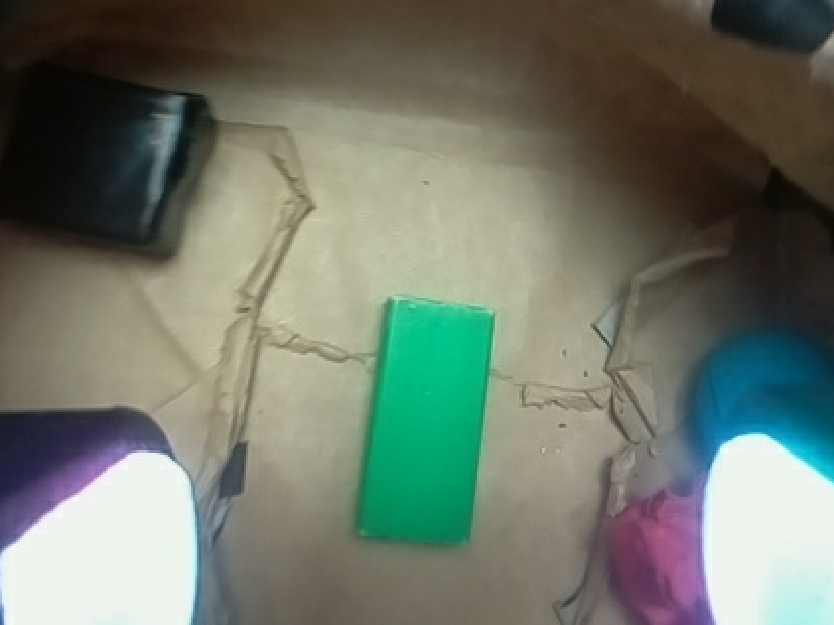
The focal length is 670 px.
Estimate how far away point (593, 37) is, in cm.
17.2
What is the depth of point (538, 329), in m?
0.191
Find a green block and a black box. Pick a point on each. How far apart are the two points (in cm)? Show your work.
Green block: pixel (429, 421), depth ≈ 17.4 cm
Black box: pixel (100, 161), depth ≈ 17.7 cm
Difference across the image ≈ 11.1 cm
Depth difference = 17.7 - 17.4 = 0.3 cm
Distance = √(difference across the image² + depth difference²) = √(11.1² + 0.3²) = 11.1 cm
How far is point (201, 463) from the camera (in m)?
0.176
